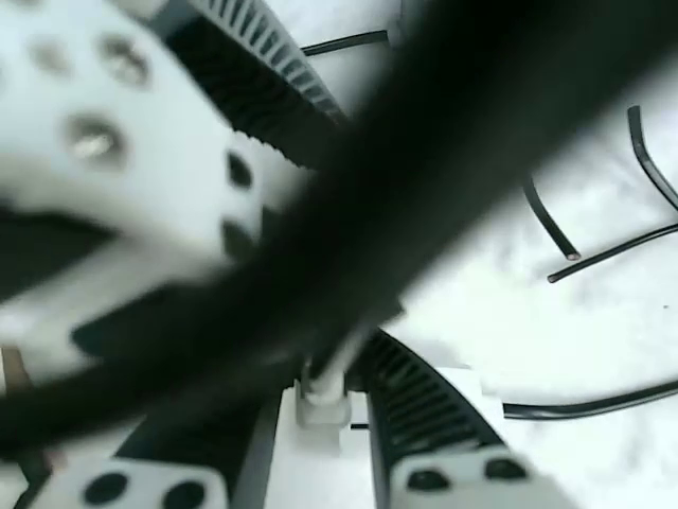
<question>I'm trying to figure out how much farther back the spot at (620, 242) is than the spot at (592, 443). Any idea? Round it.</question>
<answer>3 cm.</answer>
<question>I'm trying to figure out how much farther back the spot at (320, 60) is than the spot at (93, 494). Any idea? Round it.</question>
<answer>18 cm.</answer>
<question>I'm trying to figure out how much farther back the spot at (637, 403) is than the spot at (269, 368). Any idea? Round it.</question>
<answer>6 cm.</answer>
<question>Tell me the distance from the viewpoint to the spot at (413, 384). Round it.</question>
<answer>10 cm.</answer>
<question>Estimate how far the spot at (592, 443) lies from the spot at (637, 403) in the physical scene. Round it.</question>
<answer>2 cm.</answer>
